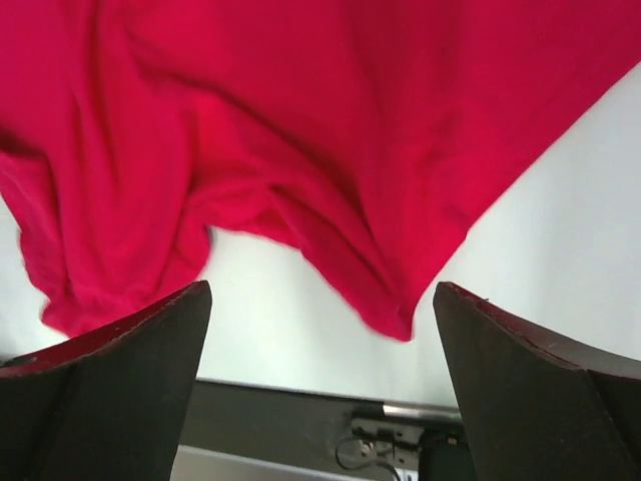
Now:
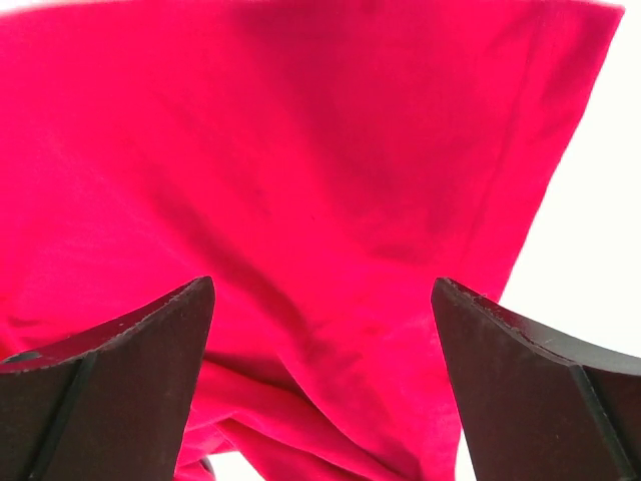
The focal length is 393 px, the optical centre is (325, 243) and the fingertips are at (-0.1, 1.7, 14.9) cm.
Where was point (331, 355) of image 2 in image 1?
[393, 166]
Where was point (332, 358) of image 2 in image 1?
[393, 169]
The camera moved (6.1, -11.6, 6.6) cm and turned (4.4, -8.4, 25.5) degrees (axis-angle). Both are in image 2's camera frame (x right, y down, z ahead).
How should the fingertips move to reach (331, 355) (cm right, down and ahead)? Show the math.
Same point in image 1: (393, 166)
Lens distortion: small
Corrected for the turn = (393, 166) rotated by (-4.4, 8.4, -25.5) degrees = (416, 159)
Shift in y = 159 − 355 = -196 px
Pixels from centre = 159 − 243 = -84 px
Depth = (focal length × move down − pixels from centre × move ahead) / shift = (393 × (-11.6) − (-84) × 6.6) / (-196) = (-4558.8 − (-554.4)) / (-196) = -4004.4 / (-196) = 20.4 cm
Right of the camera = (x − centre x) × depth / focal length = (331 − 325) × 20.4 / 393 = 0.3 cm
Down from the camera = (y − centre y) × depth / focal length = (355 − 243) × 20.4 / 393 = 5.8 cm
Offset = (right, down, depth) − fingertips = (0.3, 5.8, 20.4) − (-0.1, 1.7, 14.9) = (0.4, 4.1, 5.5) cm
Between the fingers? no
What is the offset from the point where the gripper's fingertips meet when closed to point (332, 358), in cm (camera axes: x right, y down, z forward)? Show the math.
Same point in image 1: (393, 169)
Lens distortion: small
Corrected for the turn = (393, 169) rotated by (-4.4, 8.4, -25.5) degrees = (418, 162)
Shift in y = 162 − 358 = -196 px
Pixels from centre = 162 − 243 = -81 px
Depth = (focal length × move down − pixels from centre × move ahead) / shift = (393 × (-11.6) − (-81) × 6.6) / (-196) = (-4558.8 − (-534.6)) / (-196) = -4024.2 / (-196) = 20.5 cm
Right of the camera = (x − centre x) × depth / focal length = (332 − 325) × 20.5 / 393 = 0.4 cm
Down from the camera = (y − centre y) × depth / focal length = (358 − 243) × 20.5 / 393 = 6.0 cm
Offset = (right, down, depth) − fingertips = (0.4, 6.0, 20.5) − (-0.1, 1.7, 14.9) = (0.5, 4.3, 5.6) cm
Between the fingers? no
